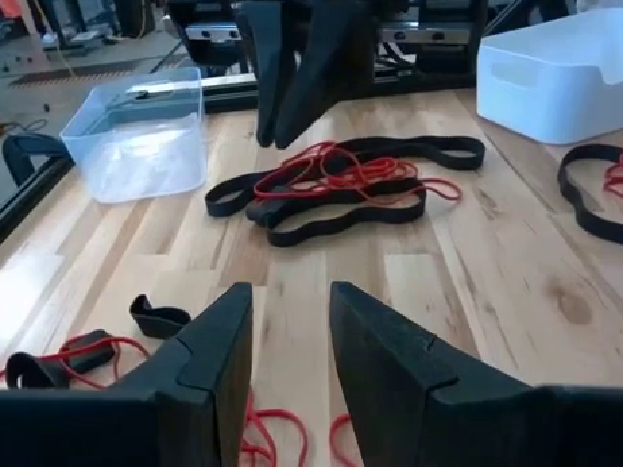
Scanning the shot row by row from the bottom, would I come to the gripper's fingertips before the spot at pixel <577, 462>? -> No.
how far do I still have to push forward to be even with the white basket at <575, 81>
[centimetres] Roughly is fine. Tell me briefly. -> Close to 31 cm.
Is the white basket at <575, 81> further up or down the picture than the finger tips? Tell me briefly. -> The white basket at <575, 81> is further up in the picture.
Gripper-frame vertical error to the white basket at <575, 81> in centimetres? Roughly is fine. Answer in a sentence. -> I'd say 5 cm up.
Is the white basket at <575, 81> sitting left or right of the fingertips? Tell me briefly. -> Confirmed: right.
